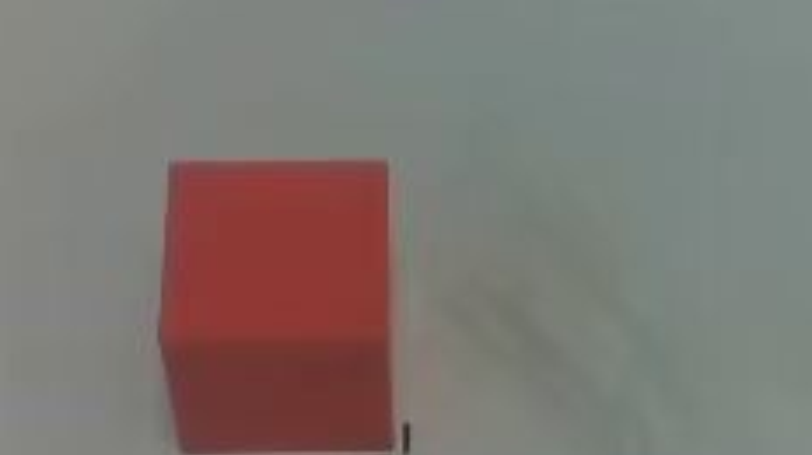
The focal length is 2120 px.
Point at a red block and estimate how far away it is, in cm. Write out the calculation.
Pixel: (281, 246)
Opposite edges: (276, 162), (276, 449)
Apparent size = 449 − 162 = 287 px
Physical size ≈ 5.4 cm
Distance = focal length × physical size ÷ apparent size = 2120 × 5.4 ÷ 287 = 39.9 cm
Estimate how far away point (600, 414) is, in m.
0.416
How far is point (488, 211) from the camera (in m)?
0.441
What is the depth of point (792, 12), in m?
0.479
